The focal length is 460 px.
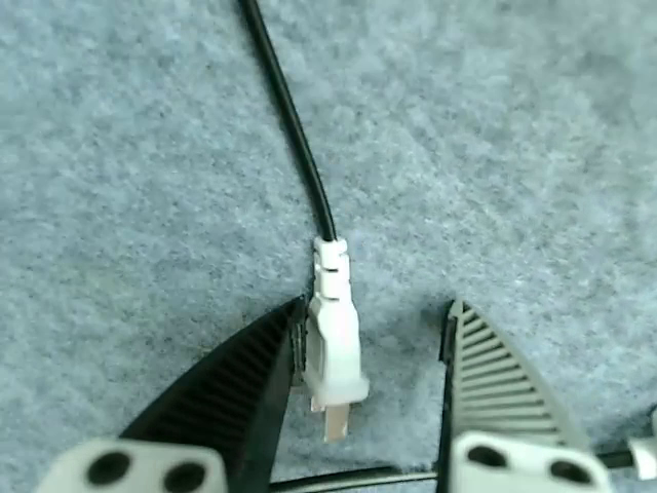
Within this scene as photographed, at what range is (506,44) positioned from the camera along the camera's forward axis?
0.320ft

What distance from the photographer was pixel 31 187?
0.377 ft

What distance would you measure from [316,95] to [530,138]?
4.9 cm

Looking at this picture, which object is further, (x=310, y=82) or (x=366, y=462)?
(x=366, y=462)

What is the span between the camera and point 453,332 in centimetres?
11.5

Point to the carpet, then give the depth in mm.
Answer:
[513, 153], 108 mm

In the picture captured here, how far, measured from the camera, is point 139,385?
0.143 m

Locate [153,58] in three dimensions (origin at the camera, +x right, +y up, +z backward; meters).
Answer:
(-0.038, 0.041, -0.101)

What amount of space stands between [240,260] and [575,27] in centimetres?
9.3

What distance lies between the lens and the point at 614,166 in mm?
108

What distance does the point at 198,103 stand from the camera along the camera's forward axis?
4.12 inches

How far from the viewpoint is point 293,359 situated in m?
0.121

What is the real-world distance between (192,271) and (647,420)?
0.475 feet

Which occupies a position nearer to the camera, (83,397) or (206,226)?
(206,226)

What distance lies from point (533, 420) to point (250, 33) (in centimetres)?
9.4

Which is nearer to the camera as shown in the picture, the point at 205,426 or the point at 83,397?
the point at 205,426

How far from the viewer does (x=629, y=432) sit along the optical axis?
146 mm

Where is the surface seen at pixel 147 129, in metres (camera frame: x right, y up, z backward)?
(-0.042, 0.027, -0.108)
